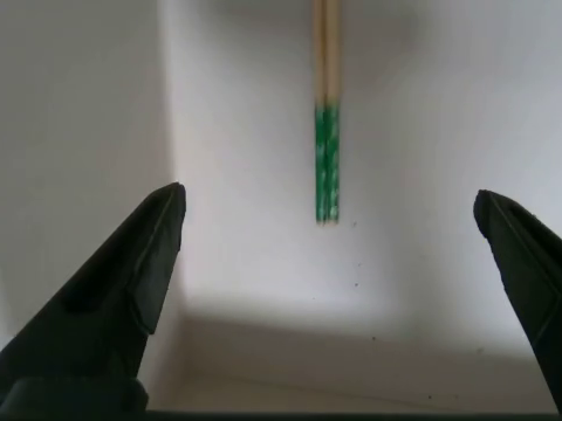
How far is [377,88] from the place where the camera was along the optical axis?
0.22m

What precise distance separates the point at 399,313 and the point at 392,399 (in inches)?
3.18

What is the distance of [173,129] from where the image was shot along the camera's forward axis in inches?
9.89

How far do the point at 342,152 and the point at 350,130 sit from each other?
0.01 m

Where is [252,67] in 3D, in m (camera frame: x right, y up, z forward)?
(-0.017, 0.084, 0.226)

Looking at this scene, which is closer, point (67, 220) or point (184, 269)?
point (67, 220)

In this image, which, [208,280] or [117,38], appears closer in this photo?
[117,38]

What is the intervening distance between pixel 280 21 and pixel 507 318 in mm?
239

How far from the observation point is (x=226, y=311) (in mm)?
293

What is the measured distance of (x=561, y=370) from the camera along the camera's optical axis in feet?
0.27

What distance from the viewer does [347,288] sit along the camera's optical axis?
0.872ft

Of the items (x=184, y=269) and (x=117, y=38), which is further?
(x=184, y=269)

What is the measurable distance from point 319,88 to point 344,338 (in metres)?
0.18

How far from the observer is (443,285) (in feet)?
0.82

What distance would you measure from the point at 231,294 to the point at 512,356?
0.21 meters

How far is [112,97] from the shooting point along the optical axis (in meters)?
0.21

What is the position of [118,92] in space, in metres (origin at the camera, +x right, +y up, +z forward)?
(-0.086, 0.063, 0.209)

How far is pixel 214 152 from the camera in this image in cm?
25.1

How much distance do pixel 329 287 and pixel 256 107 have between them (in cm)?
13.1

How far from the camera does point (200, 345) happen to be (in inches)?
12.14

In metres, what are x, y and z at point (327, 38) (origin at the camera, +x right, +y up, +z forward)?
(0.026, 0.095, 0.208)
